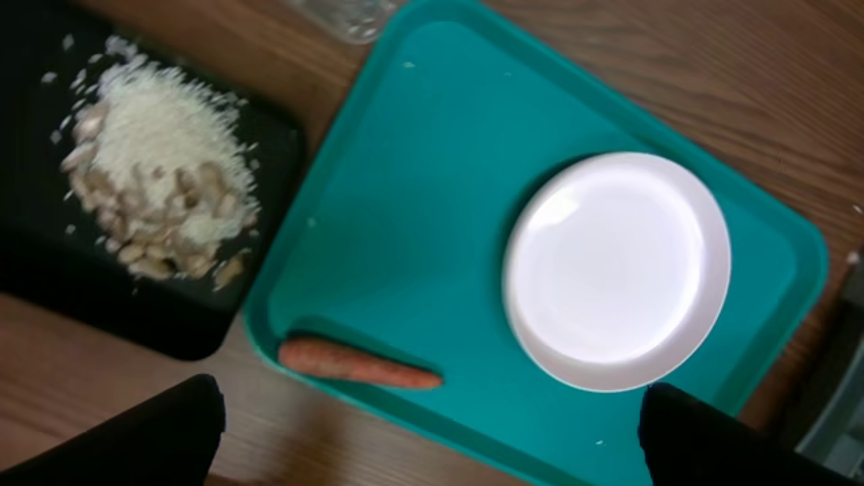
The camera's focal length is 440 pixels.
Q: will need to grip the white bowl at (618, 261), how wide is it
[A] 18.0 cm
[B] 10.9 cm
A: [A] 18.0 cm
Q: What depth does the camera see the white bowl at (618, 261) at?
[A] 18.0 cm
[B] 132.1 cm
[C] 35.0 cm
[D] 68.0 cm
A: [C] 35.0 cm
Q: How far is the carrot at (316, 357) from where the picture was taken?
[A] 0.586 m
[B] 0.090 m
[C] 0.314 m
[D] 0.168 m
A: [C] 0.314 m
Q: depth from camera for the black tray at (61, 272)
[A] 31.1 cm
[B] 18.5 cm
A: [A] 31.1 cm
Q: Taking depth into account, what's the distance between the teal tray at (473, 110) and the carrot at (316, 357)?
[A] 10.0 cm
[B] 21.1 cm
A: [B] 21.1 cm
